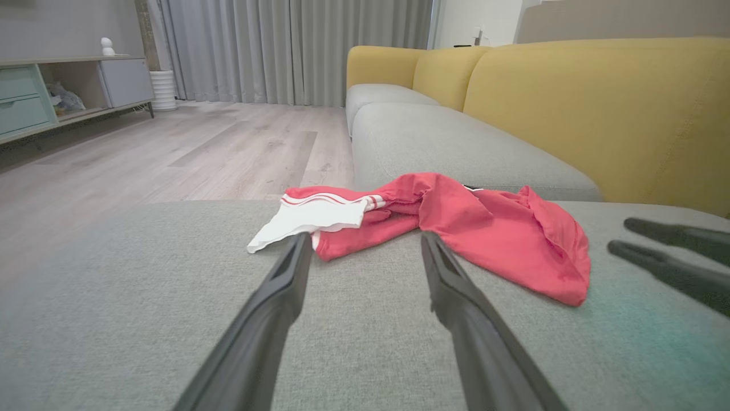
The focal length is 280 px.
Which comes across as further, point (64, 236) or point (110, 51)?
point (110, 51)

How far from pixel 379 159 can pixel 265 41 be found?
315.7cm

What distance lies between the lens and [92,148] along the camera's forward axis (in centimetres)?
163.0

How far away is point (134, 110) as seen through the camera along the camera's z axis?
2527 millimetres

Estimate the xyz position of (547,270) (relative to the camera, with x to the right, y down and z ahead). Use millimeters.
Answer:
(170, 50, 259)

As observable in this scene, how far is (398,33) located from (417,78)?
1.130m

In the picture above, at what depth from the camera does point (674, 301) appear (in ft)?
0.797

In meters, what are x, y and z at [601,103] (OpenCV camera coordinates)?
(0.620, -0.301, 0.712)

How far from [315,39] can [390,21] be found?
86.1 centimetres

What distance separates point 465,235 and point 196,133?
7.514ft

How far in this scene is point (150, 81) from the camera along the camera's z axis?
2247 millimetres

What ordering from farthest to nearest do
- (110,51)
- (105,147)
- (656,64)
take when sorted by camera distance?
(110,51)
(105,147)
(656,64)

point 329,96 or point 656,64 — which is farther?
point 329,96

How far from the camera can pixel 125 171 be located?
53.80 inches

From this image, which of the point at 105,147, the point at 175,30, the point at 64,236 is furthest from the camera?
the point at 175,30

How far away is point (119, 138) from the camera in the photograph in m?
1.828

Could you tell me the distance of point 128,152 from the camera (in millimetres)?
1596

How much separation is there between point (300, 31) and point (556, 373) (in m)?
3.669

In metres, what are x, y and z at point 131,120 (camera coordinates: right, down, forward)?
(-1.956, -0.814, 2.253)

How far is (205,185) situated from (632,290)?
1441 mm

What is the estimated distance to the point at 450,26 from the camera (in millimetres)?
2510

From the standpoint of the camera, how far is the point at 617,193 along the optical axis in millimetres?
664

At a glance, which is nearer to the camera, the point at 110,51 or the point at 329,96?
the point at 110,51
